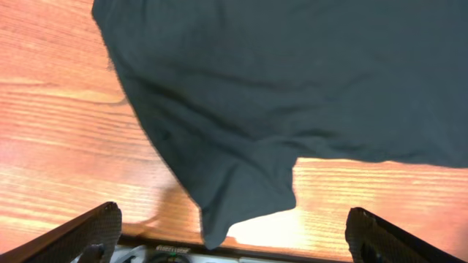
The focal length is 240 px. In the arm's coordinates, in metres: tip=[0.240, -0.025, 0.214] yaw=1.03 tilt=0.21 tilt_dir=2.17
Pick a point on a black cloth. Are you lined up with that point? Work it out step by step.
Black cloth: at (267, 81)
Spot straight below the gripper: (218, 113)
Error right in the image ≈ 0.061 m
Error up in the image ≈ 0.042 m
Image right, in the arm's axes = (cos(yaw), sin(yaw)) = (cos(1.03), sin(1.03)) = (0.515, 0.857)
Image up, in the arm's axes = (-sin(yaw), cos(yaw)) = (-0.857, 0.515)
Move = error right * image right + error up * image up = 0.061 * (0.515, 0.857) + 0.042 * (-0.857, 0.515) = (-0.005, 0.074) m
Goal = tip + move = (0.240, -0.025) + (-0.005, 0.074) = (0.235, 0.049) m
Length of the move = sqrt((-0.005)^2 + 0.074^2) = 0.074 m
Lined up (within 0.02 m)? 0.074 >= 0.02, so no
